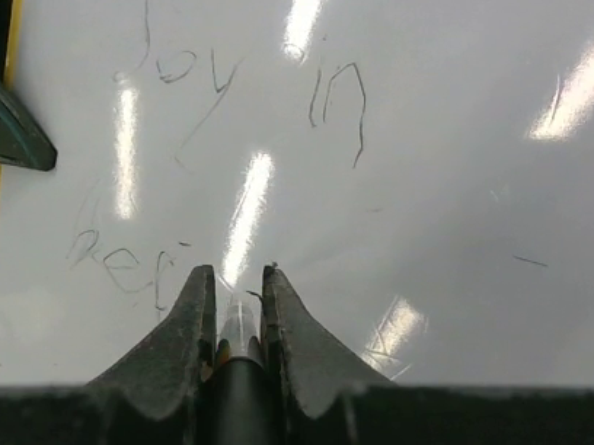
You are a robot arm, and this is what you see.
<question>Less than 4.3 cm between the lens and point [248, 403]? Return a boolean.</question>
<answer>false</answer>
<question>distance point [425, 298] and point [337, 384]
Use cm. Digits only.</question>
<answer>16.8</answer>
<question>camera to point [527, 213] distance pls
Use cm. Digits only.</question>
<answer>22.6</answer>
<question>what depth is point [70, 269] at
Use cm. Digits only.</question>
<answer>27.9</answer>
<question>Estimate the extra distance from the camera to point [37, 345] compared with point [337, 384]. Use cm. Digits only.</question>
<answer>20.6</answer>
